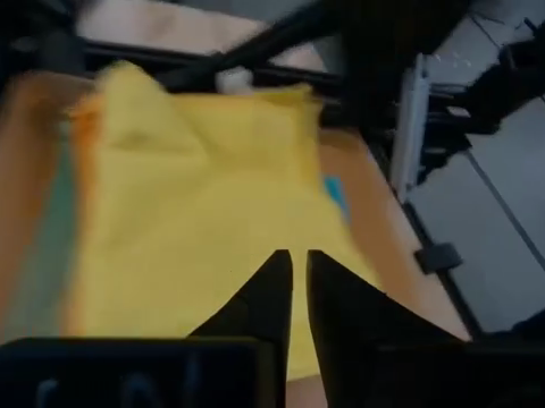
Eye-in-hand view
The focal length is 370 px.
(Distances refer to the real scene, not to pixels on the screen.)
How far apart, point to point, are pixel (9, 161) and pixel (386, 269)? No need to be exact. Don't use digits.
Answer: three hundred twenty-three millimetres
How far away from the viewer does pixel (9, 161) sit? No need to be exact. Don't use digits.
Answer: two hundred sixty-one millimetres
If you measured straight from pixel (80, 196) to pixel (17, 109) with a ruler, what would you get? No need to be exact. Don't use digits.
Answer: seventy-five millimetres
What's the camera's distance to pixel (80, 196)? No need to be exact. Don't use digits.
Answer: two hundred sixty-eight millimetres
